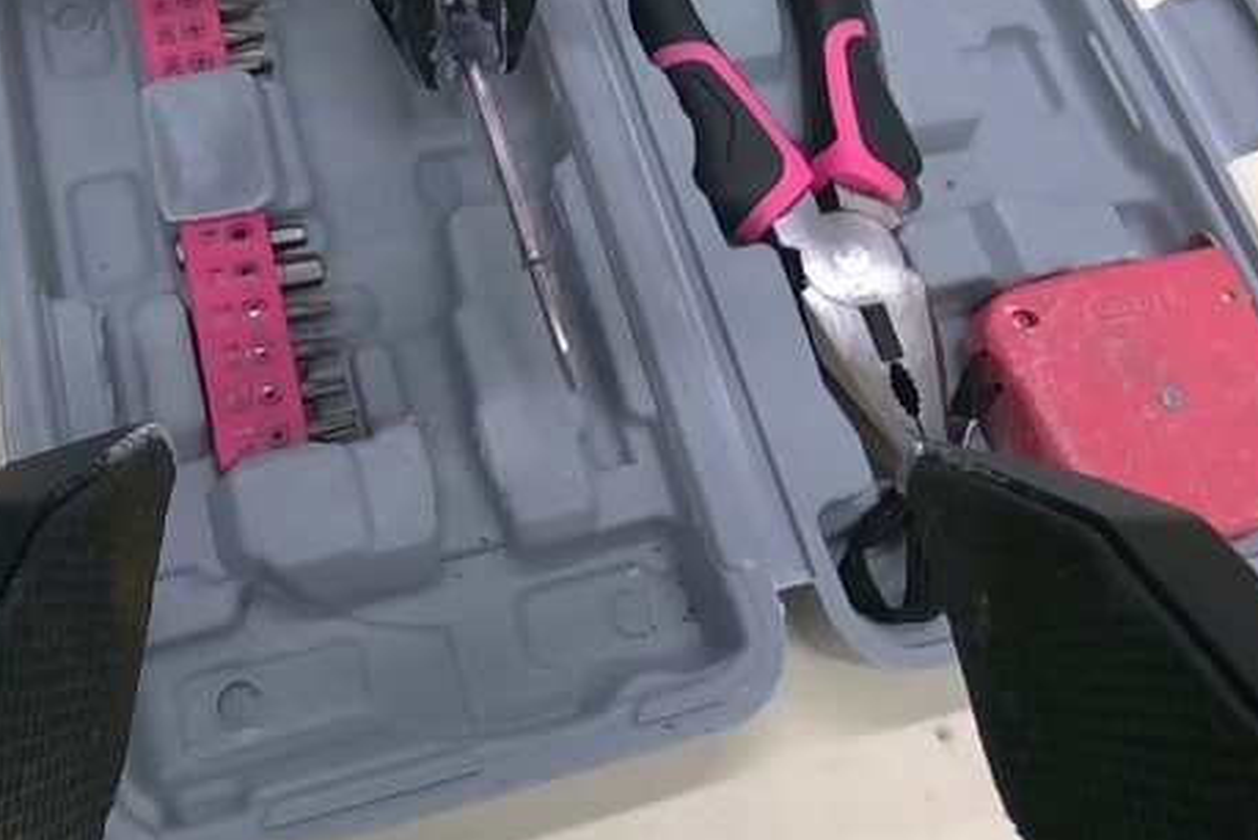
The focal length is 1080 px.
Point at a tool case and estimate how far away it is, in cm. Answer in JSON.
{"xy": [521, 588], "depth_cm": 18.9}
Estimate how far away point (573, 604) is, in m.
0.189
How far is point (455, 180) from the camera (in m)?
0.214
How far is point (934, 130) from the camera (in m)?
0.225
